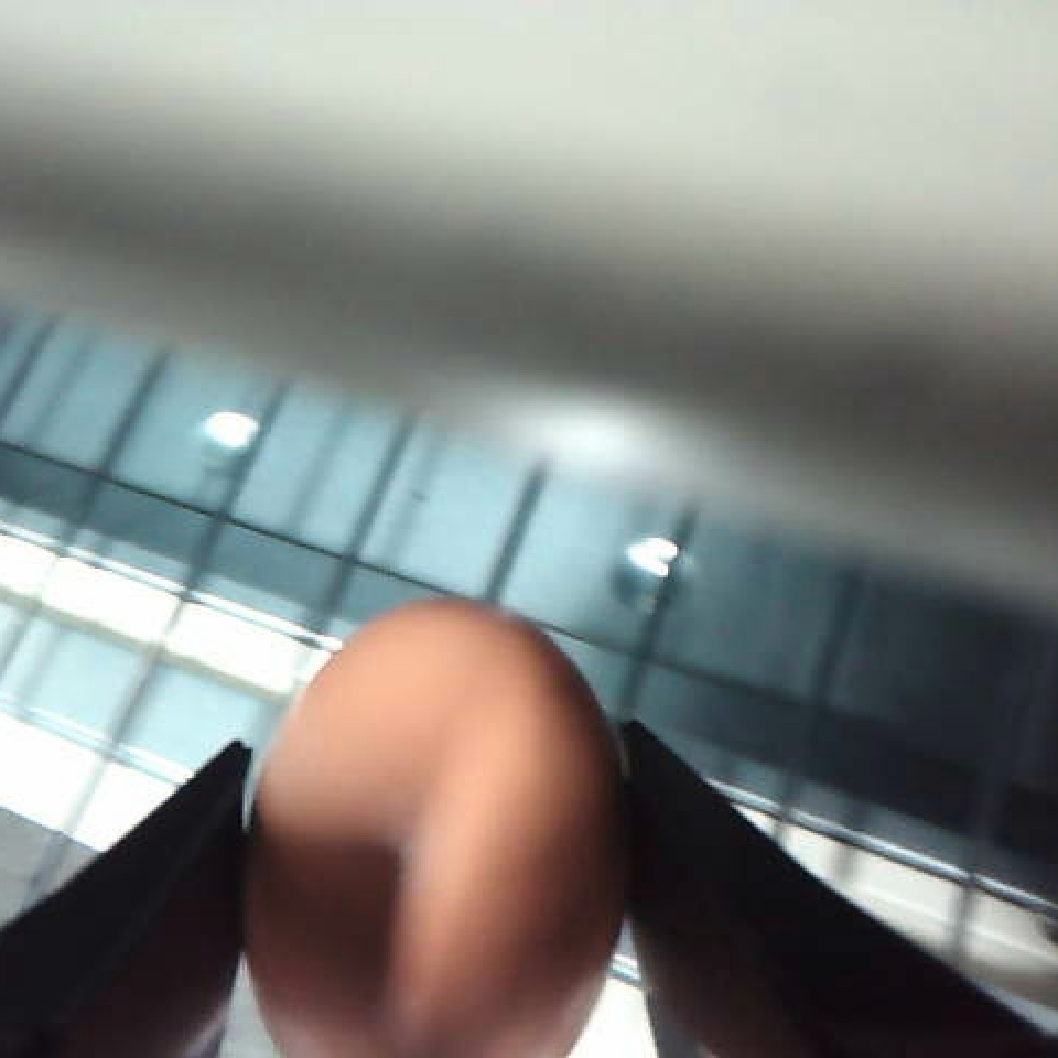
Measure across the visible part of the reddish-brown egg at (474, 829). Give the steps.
Real size ≈ 3.8 cm
Edge pixels: (254, 829), (620, 829)
Size in pixels = 620 - 254 = 366 px
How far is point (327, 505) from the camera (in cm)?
20.6
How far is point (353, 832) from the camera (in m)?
0.10
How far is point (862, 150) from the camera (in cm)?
14.7
